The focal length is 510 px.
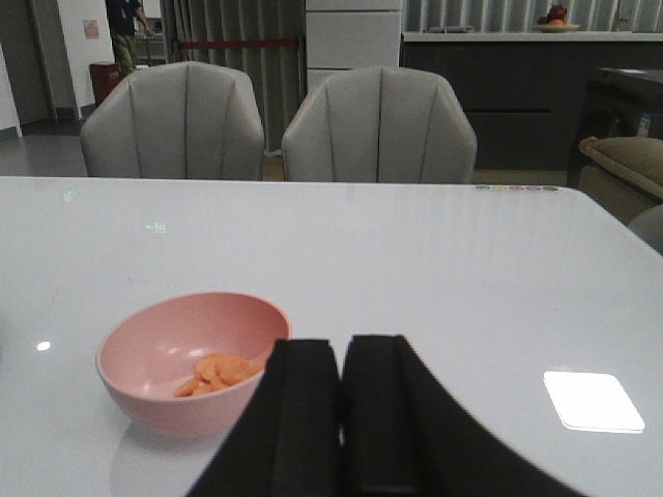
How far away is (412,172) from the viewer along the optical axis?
1.326 m

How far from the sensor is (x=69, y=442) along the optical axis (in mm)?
359

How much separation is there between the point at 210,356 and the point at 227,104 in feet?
3.426

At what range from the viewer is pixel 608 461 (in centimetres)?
34.2

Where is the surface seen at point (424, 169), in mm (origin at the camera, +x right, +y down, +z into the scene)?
(247, -174, 1309)

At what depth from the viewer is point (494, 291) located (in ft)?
1.830

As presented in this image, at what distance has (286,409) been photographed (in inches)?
3.70

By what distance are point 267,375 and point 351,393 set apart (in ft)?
0.058

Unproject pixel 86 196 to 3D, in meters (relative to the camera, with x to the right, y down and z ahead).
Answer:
(-0.408, -0.069, 0.868)

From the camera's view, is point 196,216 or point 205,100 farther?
point 205,100

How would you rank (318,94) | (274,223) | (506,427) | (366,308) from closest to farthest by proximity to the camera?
(506,427) < (366,308) < (274,223) < (318,94)

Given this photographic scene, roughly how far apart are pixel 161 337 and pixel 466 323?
284mm

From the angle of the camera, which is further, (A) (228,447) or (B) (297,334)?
(B) (297,334)

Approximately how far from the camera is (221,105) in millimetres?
1366

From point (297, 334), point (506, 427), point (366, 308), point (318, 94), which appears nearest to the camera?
point (506, 427)

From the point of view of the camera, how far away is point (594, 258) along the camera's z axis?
63.5cm

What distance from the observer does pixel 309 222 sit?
0.751 meters

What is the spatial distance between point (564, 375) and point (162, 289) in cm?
40.6

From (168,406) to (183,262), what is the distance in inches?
12.80

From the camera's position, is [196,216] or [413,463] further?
[196,216]

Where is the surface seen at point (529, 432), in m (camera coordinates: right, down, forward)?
(0.144, 0.139, 0.367)

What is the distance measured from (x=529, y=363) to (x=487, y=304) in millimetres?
98

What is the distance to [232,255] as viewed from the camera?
0.646 m
